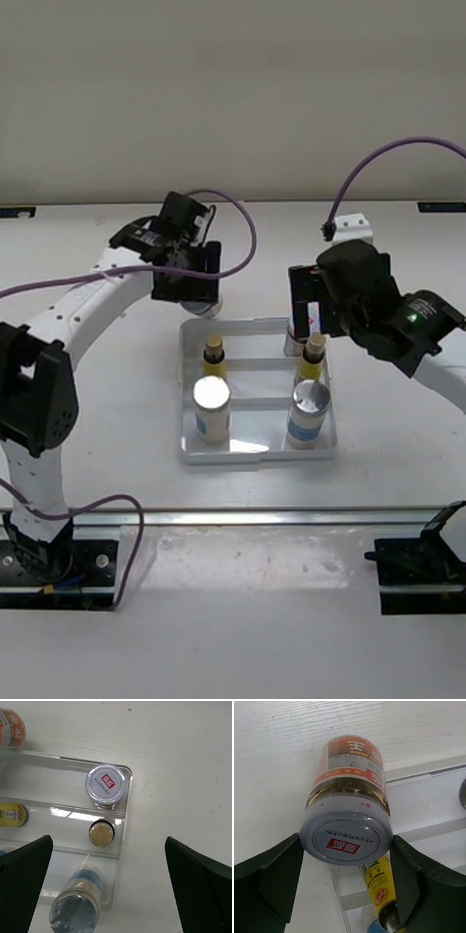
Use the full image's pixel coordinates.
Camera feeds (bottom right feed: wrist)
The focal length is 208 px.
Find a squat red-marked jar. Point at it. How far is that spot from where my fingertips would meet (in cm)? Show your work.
Where the fingertips would meet: pixel (346, 839), depth ≈ 14.9 cm
Squat red-marked jar: pixel (350, 782), depth ≈ 13.2 cm
Forward = object depth - fingertip depth = 13.2 - 14.9 = -1.7 cm
Right of the fingertips ≈ 0.3 cm
Down from the fingertips ≈ -3.8 cm
Straight-line distance = sqrt(forward^2 + right^2 + down^2) = sqrt((-1.7)^2 + 0.3^2 + (-3.8)^2) = 4.2 cm
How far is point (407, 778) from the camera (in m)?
0.227
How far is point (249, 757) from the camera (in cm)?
24.2
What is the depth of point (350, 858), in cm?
14.2
